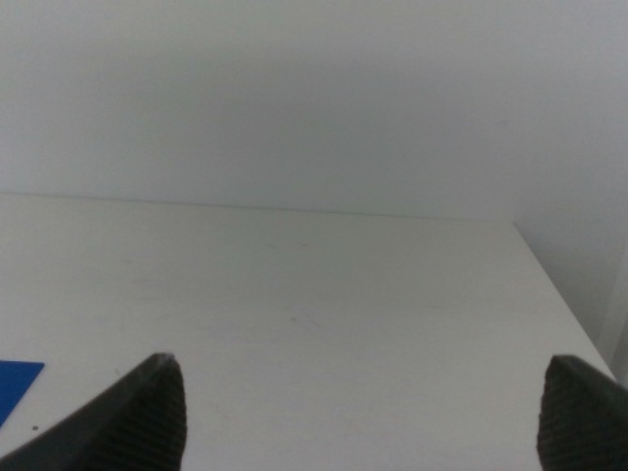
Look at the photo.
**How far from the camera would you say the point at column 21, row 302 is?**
46.7 cm.

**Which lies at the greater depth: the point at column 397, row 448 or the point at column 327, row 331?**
The point at column 327, row 331.

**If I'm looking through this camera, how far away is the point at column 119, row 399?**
9.6 cm.

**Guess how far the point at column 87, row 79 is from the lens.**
62.2 cm.

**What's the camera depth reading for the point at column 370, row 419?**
36.4 cm.

